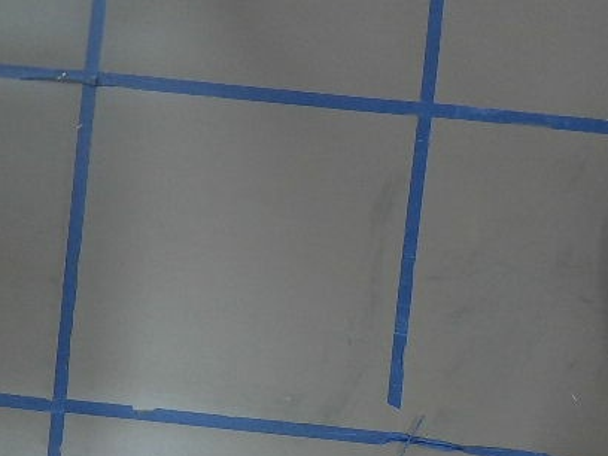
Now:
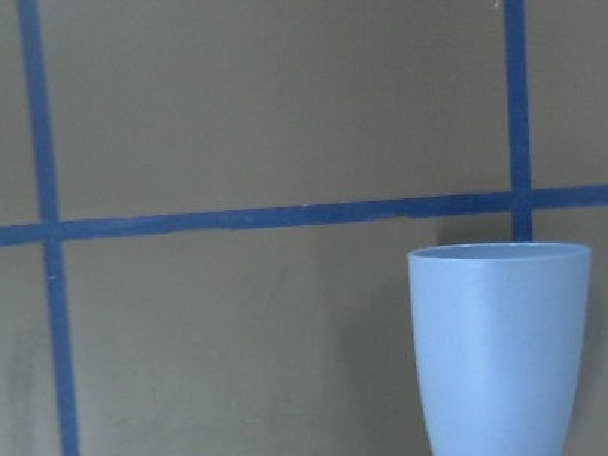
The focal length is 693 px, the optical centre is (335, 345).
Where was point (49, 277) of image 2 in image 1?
[419, 142]
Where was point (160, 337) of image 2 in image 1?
[488, 196]
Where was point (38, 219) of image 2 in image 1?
[418, 99]
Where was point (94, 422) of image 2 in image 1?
[429, 249]
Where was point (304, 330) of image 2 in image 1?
[591, 206]
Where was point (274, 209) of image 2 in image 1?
[585, 119]
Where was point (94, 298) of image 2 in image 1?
[447, 161]
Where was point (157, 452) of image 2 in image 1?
[469, 278]
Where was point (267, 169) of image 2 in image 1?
[585, 91]
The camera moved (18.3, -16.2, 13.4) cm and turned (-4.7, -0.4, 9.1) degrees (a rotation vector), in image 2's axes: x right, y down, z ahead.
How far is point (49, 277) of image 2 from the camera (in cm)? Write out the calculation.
In image 1: (419, 142)
Lens distortion: small
Corrected for the turn = (419, 142) rotated by (4.7, 0.4, -9.1) degrees = (388, 67)
Shift in x = 388 - 49 = 339 px
Pixels from centre = 388 - 335 = 53 px
Depth = (focal length * move right - pixels from centre * move ahead) / shift = (693 * 18.3 - 53 * 13.4) / 339 = (12681.9 - 710.2) / 339 = 11971.7 / 339 = 35.3 cm
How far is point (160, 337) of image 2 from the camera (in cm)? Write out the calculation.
In image 1: (488, 196)
Lens distortion: small
Corrected for the turn = (488, 196) rotated by (4.7, 0.4, -9.1) degrees = (466, 112)
Shift in x = 466 - 160 = 306 px
Pixels from centre = 466 - 335 = 131 px
Depth = (focal length * move right - pixels from centre * move ahead) / shift = (693 * 18.3 - 131 * 13.4) / 306 = (12681.9 - 1755.4) / 306 = 10926.5 / 306 = 35.7 cm
